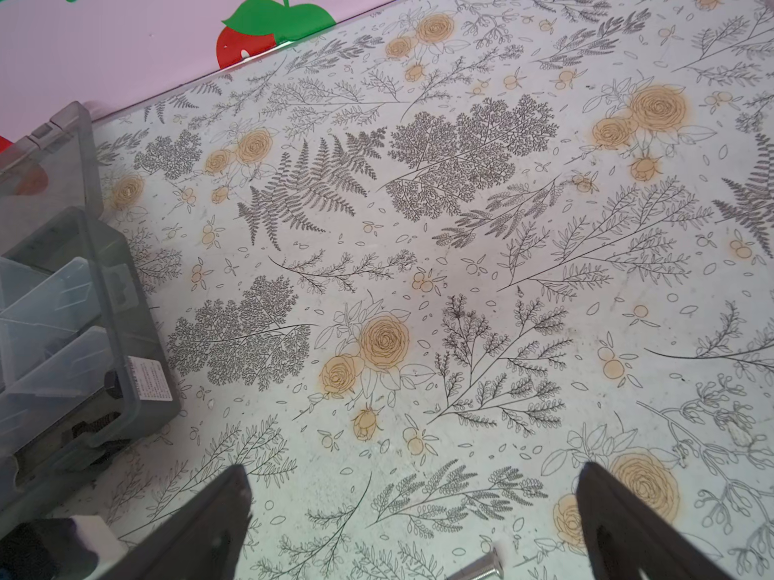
Operator: Still short of the silver screw seen at (487, 566) after the jaws advance 30 millimeters straight ahead?
[A] No [B] Yes
Robot: B
Operator: How far should the hand move laterally to line up with the silver screw seen at (487, 566)?
[A] 43 millimeters to the left [B] 43 millimeters to the right
Robot: B
Operator: Homework: given the wrist camera view, must the robot's hand move up or down to point directly at the silver screw seen at (487, 566)?
[A] up [B] down
Robot: B
